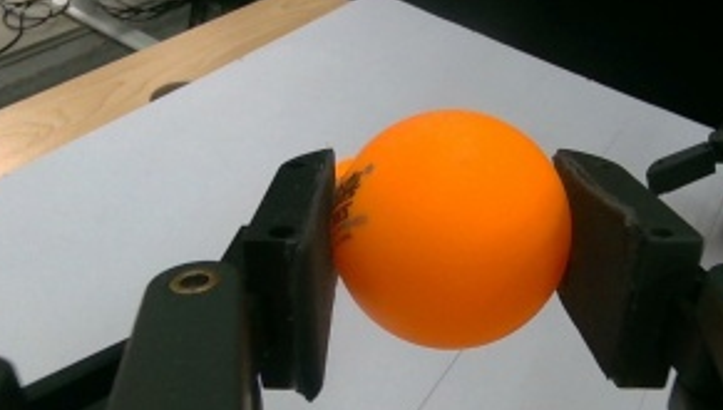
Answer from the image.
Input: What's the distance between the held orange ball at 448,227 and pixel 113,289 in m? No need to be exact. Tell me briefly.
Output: 0.27 metres
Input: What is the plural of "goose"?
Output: The plural of "goose" is "geese".
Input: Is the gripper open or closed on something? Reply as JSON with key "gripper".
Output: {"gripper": "closed on something"}
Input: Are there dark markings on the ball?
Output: Yes, there are
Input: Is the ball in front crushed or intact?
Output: Intact and round
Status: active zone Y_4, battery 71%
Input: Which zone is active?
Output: Y_4
